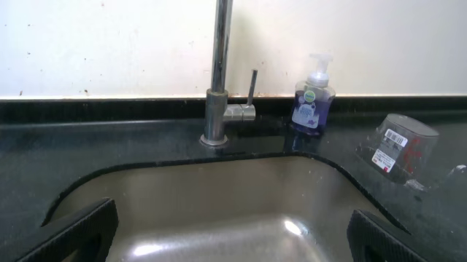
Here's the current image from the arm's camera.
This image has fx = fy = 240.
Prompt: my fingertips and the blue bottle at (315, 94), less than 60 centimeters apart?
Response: yep

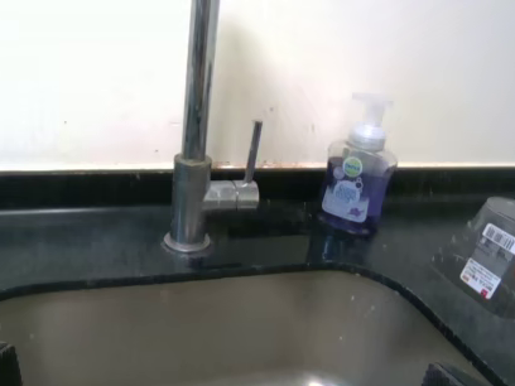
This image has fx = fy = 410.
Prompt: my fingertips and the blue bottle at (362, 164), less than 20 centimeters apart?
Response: nope

